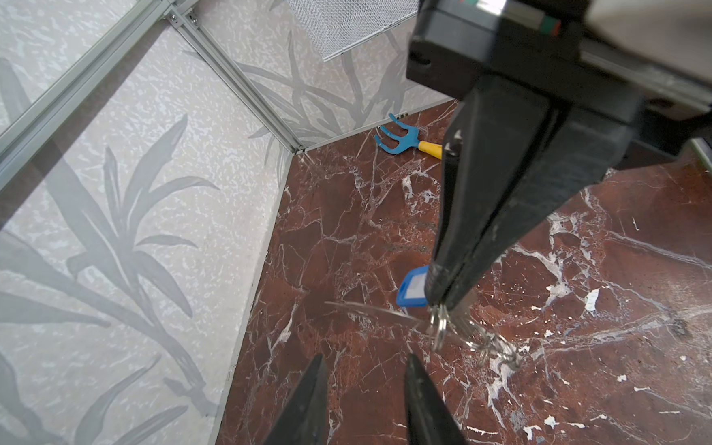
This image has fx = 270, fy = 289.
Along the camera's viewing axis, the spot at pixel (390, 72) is 24.1 inches out.
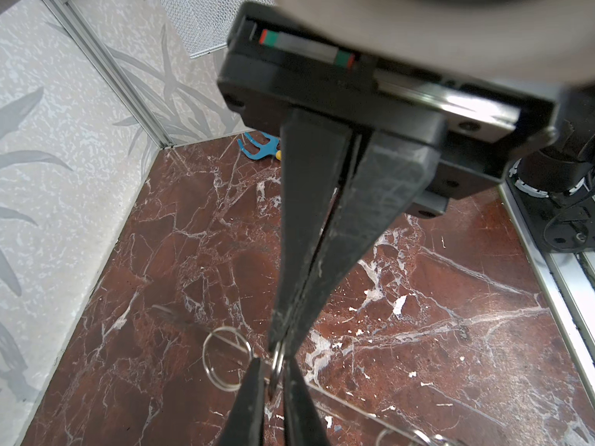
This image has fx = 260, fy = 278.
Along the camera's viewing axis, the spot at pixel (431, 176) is 3.0 inches out.
